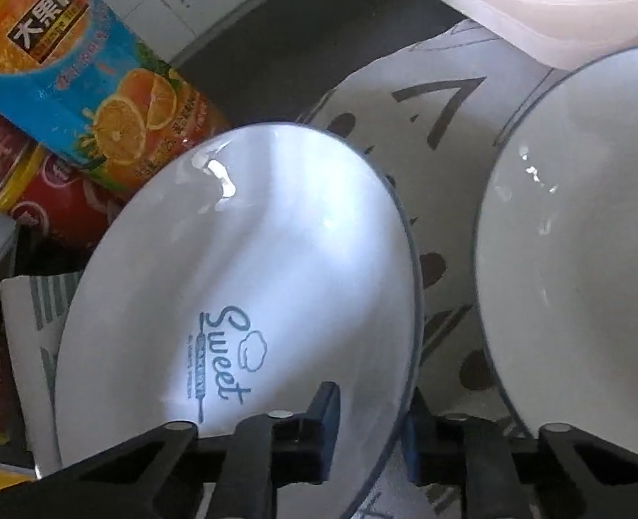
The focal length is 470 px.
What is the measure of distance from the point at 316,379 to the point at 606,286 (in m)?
0.115

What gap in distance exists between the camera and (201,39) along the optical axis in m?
0.285

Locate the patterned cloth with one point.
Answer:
[437,119]

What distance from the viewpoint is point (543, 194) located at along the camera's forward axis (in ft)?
0.483

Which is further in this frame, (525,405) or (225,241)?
(225,241)

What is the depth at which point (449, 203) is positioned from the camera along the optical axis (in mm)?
186

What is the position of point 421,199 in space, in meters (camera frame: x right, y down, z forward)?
(0.043, -0.026, 0.194)

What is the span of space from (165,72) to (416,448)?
0.229 meters

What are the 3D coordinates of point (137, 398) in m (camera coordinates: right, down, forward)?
(-0.097, 0.072, 0.228)

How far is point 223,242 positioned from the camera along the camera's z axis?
0.239m

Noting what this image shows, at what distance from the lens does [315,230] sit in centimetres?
20.8

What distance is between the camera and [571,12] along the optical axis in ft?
0.551

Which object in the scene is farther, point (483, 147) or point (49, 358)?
point (49, 358)

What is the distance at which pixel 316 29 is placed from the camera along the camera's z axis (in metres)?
0.275

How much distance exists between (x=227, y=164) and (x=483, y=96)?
126 millimetres

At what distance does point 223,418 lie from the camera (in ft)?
0.655

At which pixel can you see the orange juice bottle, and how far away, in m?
(42, 44), 0.173 m

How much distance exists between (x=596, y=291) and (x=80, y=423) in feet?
0.791

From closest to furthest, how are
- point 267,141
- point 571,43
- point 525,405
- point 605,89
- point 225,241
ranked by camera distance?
1. point 525,405
2. point 605,89
3. point 571,43
4. point 267,141
5. point 225,241
